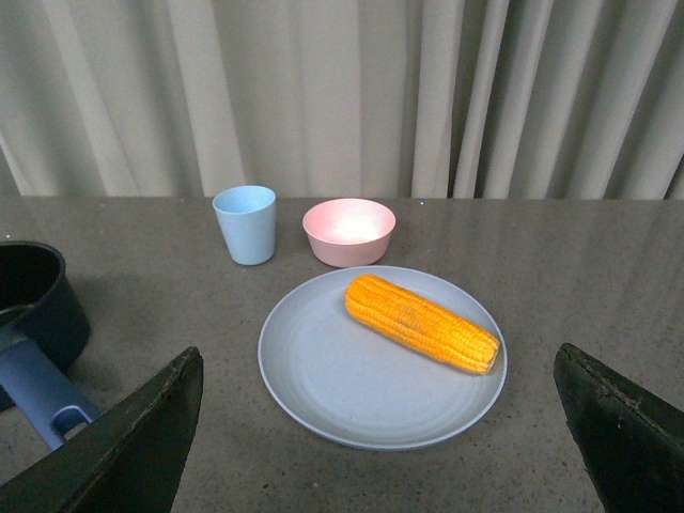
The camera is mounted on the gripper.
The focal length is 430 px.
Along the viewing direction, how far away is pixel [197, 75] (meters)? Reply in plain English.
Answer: From the viewpoint of this photo, pixel [197, 75] is 0.613 m away.
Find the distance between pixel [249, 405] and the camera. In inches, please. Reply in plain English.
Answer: The distance from the camera to pixel [249, 405] is 14.5 in.
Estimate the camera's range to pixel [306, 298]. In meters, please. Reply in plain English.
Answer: The z-distance from the camera to pixel [306, 298] is 0.458 m.
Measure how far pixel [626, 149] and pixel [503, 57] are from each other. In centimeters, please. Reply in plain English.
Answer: The distance separating pixel [626, 149] and pixel [503, 57] is roughly 26.4 cm.
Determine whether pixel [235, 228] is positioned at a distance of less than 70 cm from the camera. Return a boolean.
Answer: True
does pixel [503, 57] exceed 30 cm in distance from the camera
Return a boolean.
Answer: True
